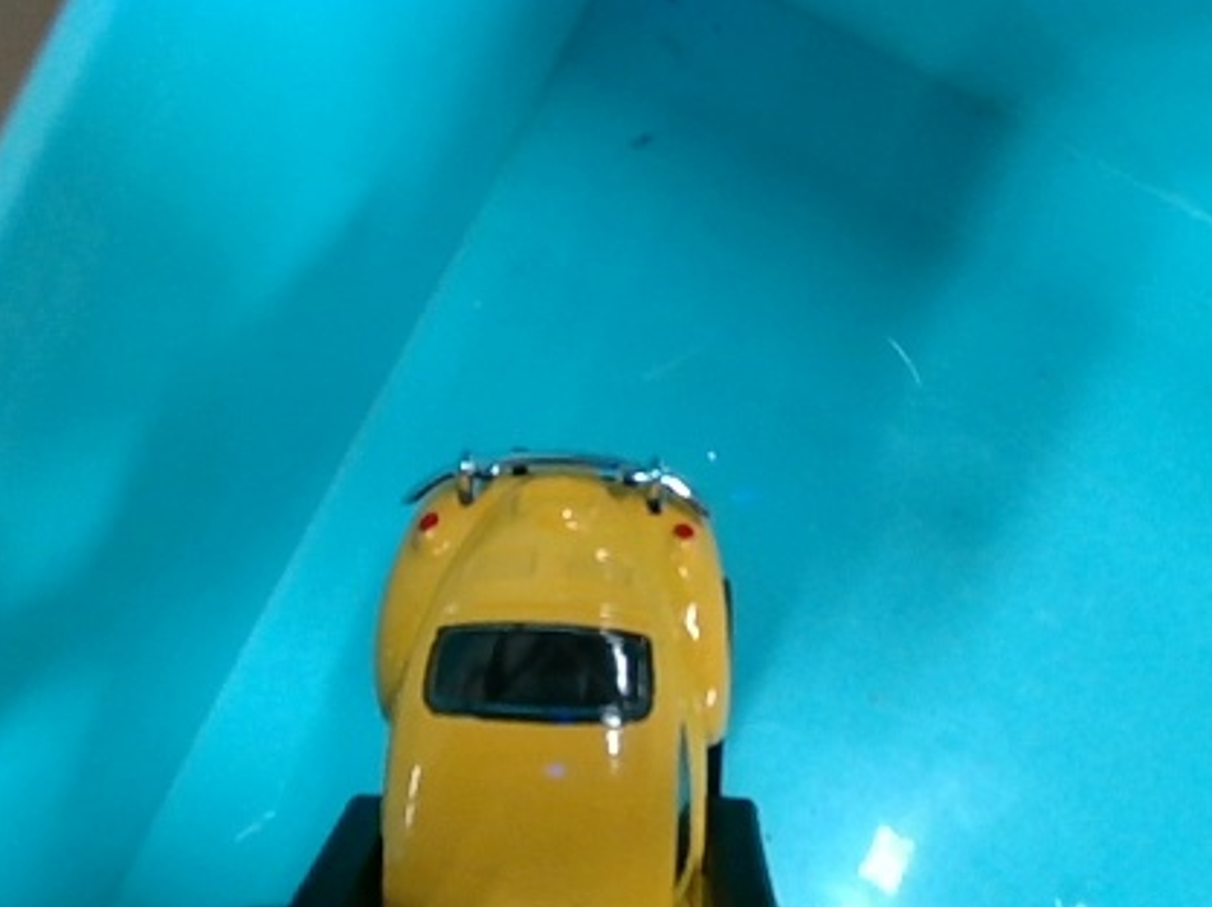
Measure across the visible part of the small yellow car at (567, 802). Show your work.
Physical size: about 3.7 cm
Edge pixels: (384, 800), (706, 804)
Size in pixels = sqrt((706 - 384)^2 + (804 - 800)^2) = 322 px
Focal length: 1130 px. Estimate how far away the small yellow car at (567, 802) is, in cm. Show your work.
Distance = focal length * physical size / size in pixels = 1130 * 3.7 / 322 = 13.0 cm
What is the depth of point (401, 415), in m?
0.203
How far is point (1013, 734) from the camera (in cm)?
19.0
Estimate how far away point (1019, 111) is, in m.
0.188
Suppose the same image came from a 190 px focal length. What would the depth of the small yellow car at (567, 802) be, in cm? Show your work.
Distance = focal length * physical size / size in pixels = 190 * 3.7 / 322 = 2.2 cm
